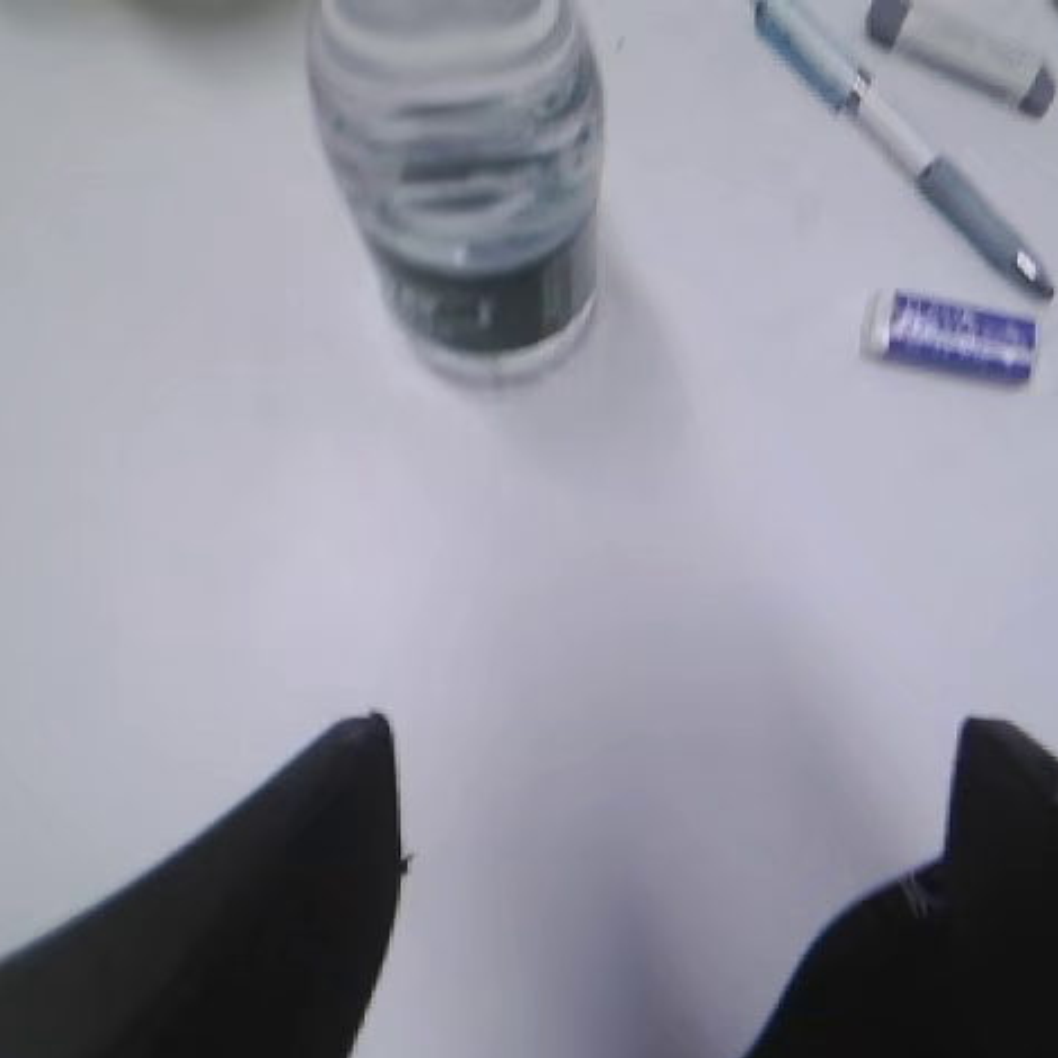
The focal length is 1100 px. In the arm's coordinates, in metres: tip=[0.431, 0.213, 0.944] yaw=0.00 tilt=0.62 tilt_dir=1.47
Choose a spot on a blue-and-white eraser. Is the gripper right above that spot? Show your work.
Blue-and-white eraser: pixel (951, 332)
Going straight down, the gripper lands at: (611, 795)
Error right in the image ≈ 0.097 m
Error up in the image ≈ 0.131 m
Image right, in the arm's axes = (cos(yaw), sin(yaw)) = (cos(0.00), sin(0.00)) = (1.000, 0.000)
Image up, in the arm's axes = (-sin(yaw), cos(yaw)) = (0.000, 1.000)
Move = error right × image right + error up × image up = 0.097 × (1.000, 0.000) + 0.131 × (0.000, 1.000) = (0.097, 0.131) m
Target = tip + move = (0.431, 0.213) + (0.097, 0.131) = (0.528, 0.344) m
Distance to move = √(0.097² + 0.131²) = 0.163 m
Lined up (within 0.02 m)? 0.163 ≥ 0.02, so no
